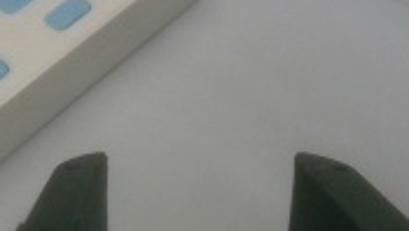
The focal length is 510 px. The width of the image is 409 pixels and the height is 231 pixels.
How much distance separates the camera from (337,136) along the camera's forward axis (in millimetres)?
209

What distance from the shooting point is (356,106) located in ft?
0.714

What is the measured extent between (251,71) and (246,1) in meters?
0.041

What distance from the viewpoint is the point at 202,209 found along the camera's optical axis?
0.189m

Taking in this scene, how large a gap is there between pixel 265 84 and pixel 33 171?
102 mm

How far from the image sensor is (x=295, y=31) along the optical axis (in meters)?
0.239

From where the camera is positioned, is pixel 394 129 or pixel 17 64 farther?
pixel 394 129

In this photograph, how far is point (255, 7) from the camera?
24.6 centimetres

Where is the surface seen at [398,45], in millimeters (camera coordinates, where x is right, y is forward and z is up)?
(85, 236, 30)

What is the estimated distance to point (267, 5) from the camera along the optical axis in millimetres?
247

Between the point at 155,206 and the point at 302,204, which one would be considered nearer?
the point at 302,204

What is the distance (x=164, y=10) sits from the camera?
0.748ft

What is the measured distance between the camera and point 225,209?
189 millimetres

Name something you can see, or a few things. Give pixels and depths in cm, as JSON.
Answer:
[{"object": "power strip", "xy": [14, 55], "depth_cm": 18.9}]

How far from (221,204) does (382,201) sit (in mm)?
110

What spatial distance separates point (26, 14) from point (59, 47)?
0.073 ft

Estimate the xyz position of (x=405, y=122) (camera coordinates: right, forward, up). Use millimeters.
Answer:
(81, 214, -3)
